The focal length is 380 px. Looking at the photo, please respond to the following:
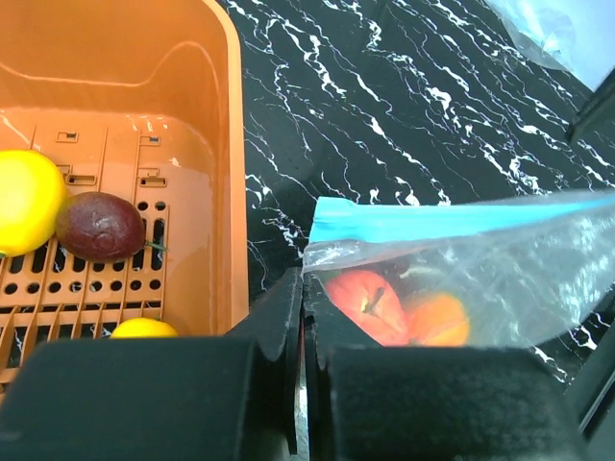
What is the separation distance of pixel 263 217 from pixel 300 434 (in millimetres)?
306

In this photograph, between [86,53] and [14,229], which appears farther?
[86,53]

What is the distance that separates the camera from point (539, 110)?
55.8 cm

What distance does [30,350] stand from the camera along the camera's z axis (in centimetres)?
28.6

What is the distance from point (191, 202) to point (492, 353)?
357 millimetres

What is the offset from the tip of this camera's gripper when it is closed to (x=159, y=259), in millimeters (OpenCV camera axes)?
(-132, 4, 188)

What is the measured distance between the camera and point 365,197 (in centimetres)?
43.2

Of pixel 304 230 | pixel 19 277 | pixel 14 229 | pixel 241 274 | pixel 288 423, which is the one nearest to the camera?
pixel 288 423

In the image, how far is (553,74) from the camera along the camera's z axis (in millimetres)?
603

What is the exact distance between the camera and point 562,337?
40.7 centimetres

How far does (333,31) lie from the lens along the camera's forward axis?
0.54 m

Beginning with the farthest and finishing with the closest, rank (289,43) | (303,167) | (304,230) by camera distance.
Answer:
(289,43)
(303,167)
(304,230)

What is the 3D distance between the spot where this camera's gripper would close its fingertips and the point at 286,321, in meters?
0.06

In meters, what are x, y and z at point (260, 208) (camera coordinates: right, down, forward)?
(-0.051, -0.027, 0.399)

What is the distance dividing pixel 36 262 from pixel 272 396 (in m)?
0.35

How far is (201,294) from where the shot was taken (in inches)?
13.00

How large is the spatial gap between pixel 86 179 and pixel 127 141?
54mm

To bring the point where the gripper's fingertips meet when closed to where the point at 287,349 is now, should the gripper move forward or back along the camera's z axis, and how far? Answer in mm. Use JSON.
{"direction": "back", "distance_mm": 73}

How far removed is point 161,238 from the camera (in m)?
0.34

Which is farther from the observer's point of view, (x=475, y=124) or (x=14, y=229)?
(x=475, y=124)

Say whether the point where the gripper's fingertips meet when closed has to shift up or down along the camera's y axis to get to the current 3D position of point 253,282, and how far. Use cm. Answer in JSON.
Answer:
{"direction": "down", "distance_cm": 2.8}

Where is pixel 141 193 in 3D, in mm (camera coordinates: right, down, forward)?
(-160, -39, 357)

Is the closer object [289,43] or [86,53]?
[86,53]

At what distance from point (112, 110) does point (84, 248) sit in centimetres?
16.4

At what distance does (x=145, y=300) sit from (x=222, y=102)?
17.8 cm

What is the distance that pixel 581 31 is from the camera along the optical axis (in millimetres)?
623

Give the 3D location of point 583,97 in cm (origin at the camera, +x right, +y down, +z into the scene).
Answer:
(44.2, -22.0, 59.5)
